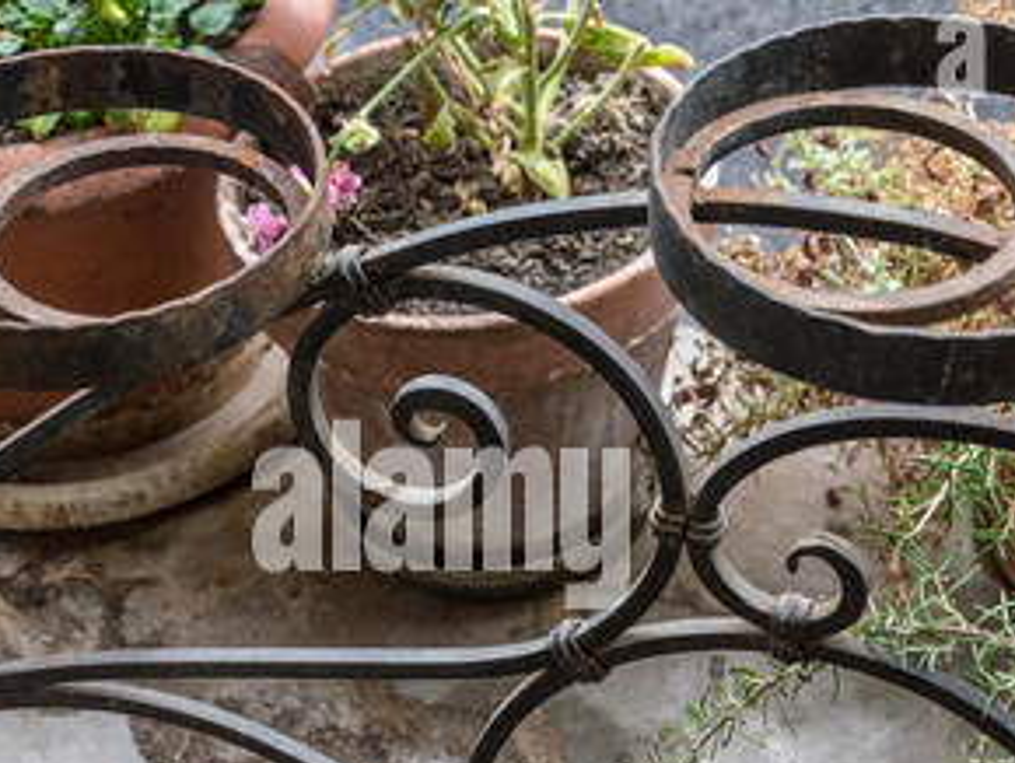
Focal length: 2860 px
Before I do anything, I need to know how wide the pot rim at (474, 316) is.
=> around 0.8 feet
Width of the pot with soil at (544, 264) please.
=> around 0.9 feet
Guess how far the circular iron ring at (78, 337) is from the lens.
=> around 3.6 feet
How much distance separates the camera from the pot rim at (474, 316)?
=> around 5.1 feet
